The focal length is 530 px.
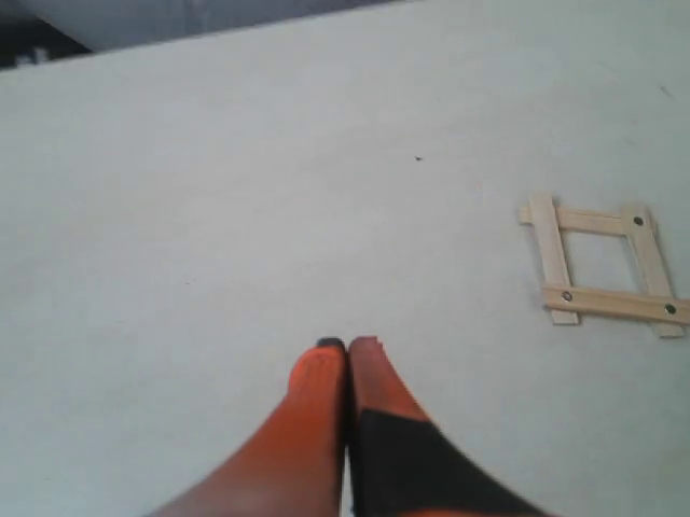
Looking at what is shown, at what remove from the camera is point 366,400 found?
89mm

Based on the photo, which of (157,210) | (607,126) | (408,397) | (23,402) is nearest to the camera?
(408,397)

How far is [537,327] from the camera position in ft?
1.30

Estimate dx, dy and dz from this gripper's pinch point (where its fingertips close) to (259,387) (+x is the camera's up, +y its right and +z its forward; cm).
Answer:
(-7.4, -6.0, 24.9)

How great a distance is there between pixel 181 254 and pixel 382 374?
1.136 ft

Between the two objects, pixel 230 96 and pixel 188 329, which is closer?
pixel 188 329

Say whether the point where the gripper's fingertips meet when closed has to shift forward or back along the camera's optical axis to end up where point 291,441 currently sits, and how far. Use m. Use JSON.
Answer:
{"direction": "back", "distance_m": 0.044}

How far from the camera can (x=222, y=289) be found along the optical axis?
0.40 meters

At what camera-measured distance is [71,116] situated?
1.575 feet

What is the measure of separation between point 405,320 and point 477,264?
7.6 cm

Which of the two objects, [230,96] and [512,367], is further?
[230,96]

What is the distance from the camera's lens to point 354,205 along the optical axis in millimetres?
446

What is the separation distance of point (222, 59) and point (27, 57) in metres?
0.43

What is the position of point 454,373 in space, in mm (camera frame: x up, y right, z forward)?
(-98, 79, 378)

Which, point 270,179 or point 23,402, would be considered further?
point 270,179

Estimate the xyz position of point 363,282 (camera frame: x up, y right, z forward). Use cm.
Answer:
(-3.7, 1.6, 41.0)

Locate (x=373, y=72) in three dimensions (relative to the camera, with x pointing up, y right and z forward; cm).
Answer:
(16.0, 3.0, 52.4)

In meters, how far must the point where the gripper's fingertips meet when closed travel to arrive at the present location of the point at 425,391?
0.27

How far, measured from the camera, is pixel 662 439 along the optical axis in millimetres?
360

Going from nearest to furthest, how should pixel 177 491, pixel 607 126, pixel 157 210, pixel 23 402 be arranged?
pixel 177 491
pixel 23 402
pixel 157 210
pixel 607 126

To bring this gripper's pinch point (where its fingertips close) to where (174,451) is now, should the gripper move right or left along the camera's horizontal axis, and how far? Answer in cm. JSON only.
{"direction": "left", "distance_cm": 11.1}

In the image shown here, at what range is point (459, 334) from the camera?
1.287 ft

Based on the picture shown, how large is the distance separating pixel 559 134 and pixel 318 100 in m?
0.23

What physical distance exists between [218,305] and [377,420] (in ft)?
1.08

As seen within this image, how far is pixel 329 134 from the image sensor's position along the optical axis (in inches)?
19.01

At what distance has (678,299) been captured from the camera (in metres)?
0.40

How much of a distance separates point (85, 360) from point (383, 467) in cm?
36.1
